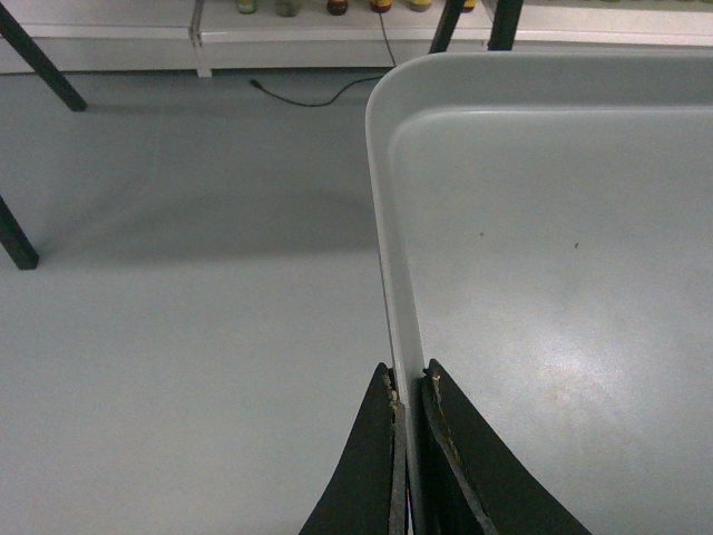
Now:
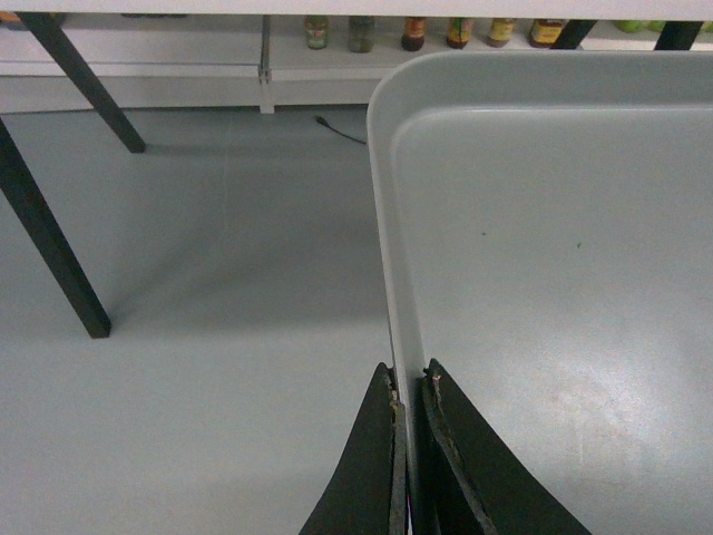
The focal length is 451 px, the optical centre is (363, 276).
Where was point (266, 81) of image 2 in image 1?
[200, 45]
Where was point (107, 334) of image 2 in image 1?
[34, 267]
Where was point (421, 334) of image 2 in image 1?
moved
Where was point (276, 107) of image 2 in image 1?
[213, 71]
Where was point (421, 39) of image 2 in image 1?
[345, 4]
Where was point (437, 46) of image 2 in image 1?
[362, 11]
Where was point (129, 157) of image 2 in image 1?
[69, 115]
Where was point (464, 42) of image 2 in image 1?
[386, 7]
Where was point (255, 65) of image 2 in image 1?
[186, 27]
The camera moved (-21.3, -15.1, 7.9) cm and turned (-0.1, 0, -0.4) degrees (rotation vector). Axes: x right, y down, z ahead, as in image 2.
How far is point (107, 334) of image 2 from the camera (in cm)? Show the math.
Same point in image 1: (34, 267)
Lens distortion: small
With the camera's turn undone = (34, 267) rotated by (0.1, 0, 0.4) degrees = (34, 264)
Parallax in x = 34 - 107 = -73 px
Pixels from centre = 34 - 363 = -329 px
Depth = (focal length * move right - pixels from centre * move ahead) / parallax = (451 * (-21.3) - (-329) * 7.9) / (-73) = (-9606.3 - (-2599.1)) / (-73) = -7007.2 / (-73) = 96.0 cm
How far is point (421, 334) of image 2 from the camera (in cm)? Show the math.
Same point in image 1: it moved, so can't triangulate
Depth ~ 11.1 cm
